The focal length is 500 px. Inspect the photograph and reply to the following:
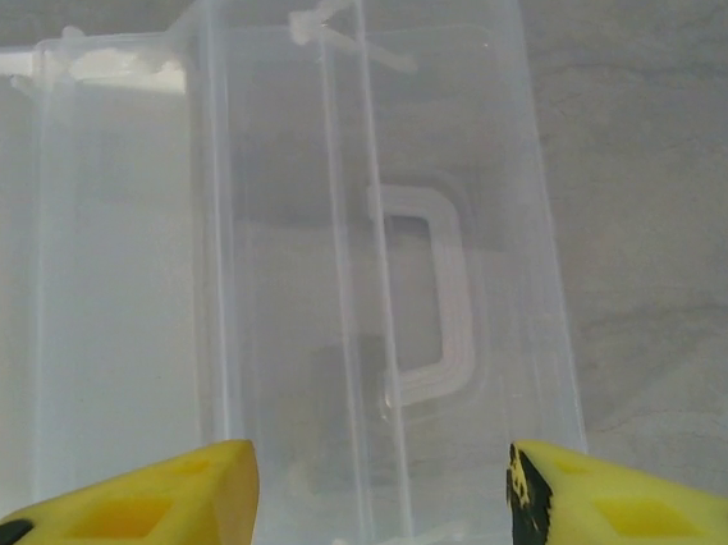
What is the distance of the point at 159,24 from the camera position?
0.34m

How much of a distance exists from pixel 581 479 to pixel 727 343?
0.30 meters

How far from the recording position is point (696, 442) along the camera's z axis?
0.971 feet

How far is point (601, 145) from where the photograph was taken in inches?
12.90

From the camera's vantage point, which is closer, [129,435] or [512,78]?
[129,435]

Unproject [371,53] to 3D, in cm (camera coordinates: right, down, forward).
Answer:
(0.5, -14.4, 33.1)

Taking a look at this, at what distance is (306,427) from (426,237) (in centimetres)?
13.4

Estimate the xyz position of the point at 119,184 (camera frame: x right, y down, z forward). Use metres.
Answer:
(-0.150, -0.054, 0.311)

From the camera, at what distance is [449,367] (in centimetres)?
29.6

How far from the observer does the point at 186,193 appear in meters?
0.31

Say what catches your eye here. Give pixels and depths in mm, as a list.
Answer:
- white handle [453, 301]: 303 mm

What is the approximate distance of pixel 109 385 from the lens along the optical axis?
0.29m

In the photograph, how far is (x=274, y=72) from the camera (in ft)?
1.07

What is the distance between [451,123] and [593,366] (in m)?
0.18

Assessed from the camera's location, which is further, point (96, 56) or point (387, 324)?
point (96, 56)

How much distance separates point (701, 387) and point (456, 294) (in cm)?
16.2

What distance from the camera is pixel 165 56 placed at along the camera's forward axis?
0.33 m
